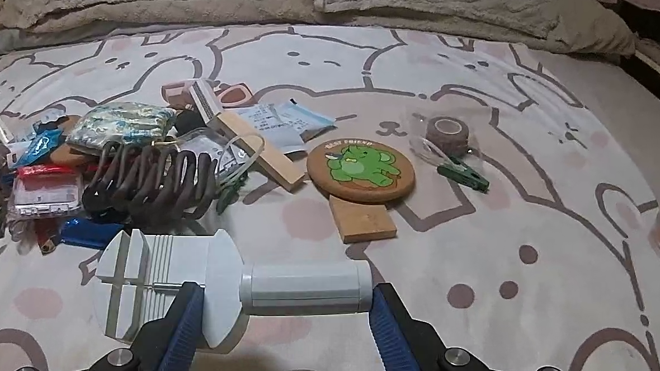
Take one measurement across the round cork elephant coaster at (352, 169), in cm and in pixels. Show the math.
True span ≈ 9.4 cm
Opposite edges: (307, 163), (414, 179)
Span in the image = √((414 - 307)² + (179 - 163)²) = 108 px
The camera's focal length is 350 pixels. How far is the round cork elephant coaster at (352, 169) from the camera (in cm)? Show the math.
Depth = focal length · true span / span in the image = 350 · 9.4 / 108 = 30.5 cm
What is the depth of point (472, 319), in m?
0.189
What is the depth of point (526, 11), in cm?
61.1
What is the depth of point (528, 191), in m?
0.281
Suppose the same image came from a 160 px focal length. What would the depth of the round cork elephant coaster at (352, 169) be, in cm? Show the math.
Depth = focal length · true span / span in the image = 160 · 9.4 / 108 = 13.9 cm
